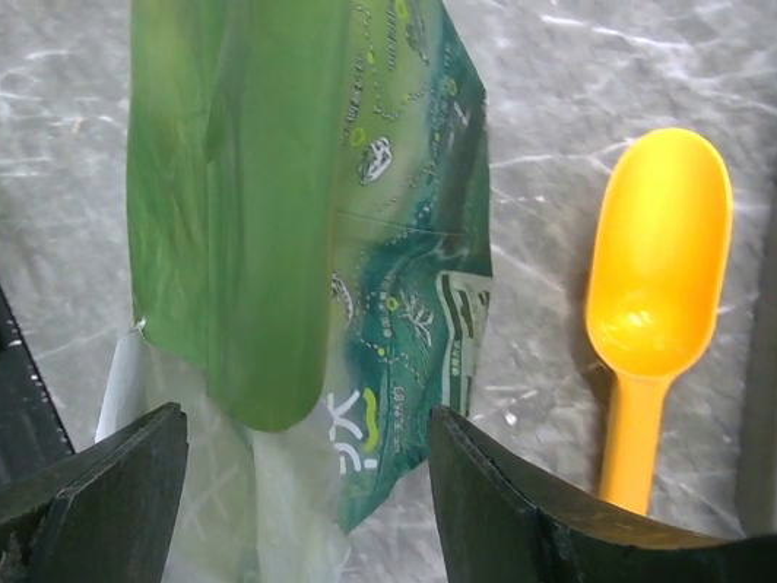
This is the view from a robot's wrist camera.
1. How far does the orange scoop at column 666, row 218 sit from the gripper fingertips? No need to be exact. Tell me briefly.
Around 24cm to the orange scoop.
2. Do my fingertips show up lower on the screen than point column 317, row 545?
No.
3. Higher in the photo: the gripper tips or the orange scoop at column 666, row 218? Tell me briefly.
The orange scoop at column 666, row 218 is higher in the photo.
